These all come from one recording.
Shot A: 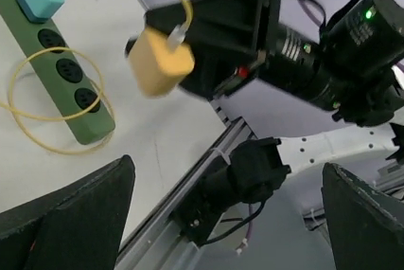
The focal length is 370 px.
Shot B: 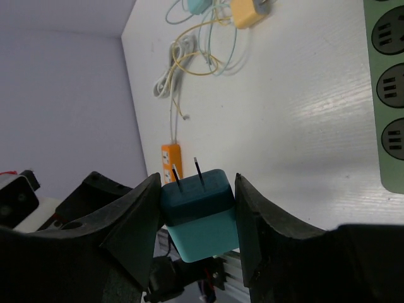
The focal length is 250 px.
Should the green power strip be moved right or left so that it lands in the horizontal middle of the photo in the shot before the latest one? Right
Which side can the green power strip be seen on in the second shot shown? Right
